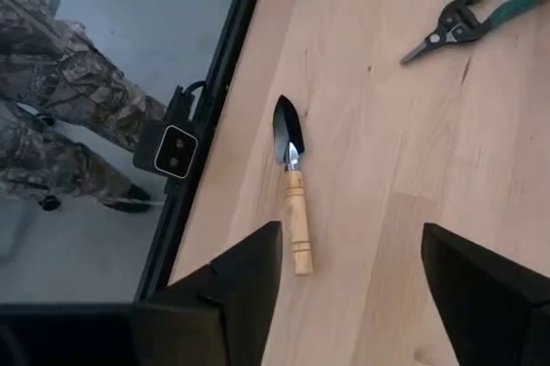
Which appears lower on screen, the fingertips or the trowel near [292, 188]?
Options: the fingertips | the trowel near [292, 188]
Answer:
the fingertips
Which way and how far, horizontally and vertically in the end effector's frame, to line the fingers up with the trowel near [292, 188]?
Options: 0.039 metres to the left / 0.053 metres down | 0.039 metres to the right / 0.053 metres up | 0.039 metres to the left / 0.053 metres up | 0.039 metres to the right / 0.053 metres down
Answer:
0.039 metres to the left / 0.053 metres down
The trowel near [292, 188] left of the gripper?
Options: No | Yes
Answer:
Yes
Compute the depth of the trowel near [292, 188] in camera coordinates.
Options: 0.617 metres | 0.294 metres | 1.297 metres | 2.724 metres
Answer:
0.294 metres
